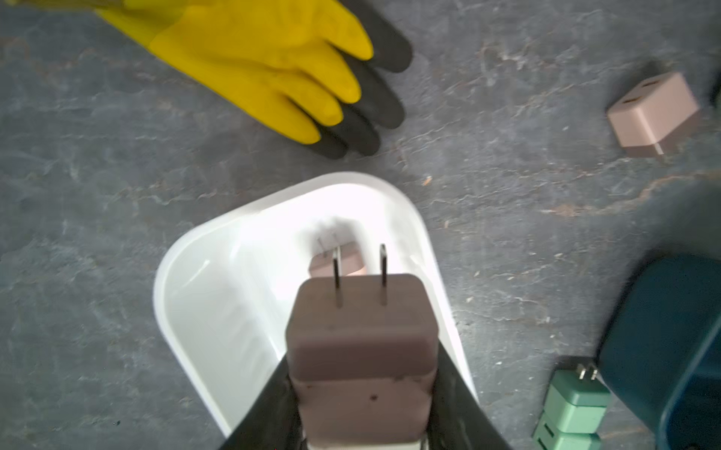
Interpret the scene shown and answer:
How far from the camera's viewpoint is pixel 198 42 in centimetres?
16.0

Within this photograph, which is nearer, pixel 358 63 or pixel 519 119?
pixel 358 63

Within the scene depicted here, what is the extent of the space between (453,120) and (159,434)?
1.219ft

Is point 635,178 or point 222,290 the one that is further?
point 635,178

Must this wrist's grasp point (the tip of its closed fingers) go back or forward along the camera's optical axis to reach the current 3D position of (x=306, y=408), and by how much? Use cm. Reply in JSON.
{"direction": "back", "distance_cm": 2.4}

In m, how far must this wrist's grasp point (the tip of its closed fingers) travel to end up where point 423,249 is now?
0.072

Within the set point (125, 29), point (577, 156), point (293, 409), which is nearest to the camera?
point (293, 409)

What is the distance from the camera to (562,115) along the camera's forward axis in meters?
0.204

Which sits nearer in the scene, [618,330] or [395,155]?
[395,155]

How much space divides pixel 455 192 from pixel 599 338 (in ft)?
0.694

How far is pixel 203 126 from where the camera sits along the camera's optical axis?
18.6cm

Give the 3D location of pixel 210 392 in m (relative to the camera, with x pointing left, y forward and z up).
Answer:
(0.095, 0.157, -0.101)

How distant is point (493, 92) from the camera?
19.6cm

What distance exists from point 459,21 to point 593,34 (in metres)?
0.107

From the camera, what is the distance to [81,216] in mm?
192

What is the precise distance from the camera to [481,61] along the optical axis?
19.1cm

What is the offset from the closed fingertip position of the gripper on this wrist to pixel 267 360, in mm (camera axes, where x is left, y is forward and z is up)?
(82, 119, -62)

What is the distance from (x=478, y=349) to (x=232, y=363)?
8.43 inches

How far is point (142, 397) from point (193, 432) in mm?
55

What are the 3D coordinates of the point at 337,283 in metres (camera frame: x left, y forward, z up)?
(0.008, 0.080, -0.019)

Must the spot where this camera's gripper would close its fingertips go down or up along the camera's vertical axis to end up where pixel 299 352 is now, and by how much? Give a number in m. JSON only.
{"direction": "up", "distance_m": 0.018}

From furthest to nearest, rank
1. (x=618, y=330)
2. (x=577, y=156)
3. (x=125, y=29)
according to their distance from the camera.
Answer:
1. (x=618, y=330)
2. (x=577, y=156)
3. (x=125, y=29)

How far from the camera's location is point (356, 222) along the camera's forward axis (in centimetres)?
20.7

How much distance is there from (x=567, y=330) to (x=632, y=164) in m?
0.153

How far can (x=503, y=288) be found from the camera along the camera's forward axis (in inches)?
9.08

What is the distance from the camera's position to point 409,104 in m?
0.193

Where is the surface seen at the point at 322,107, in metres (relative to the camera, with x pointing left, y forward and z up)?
(0.027, 0.166, 0.069)
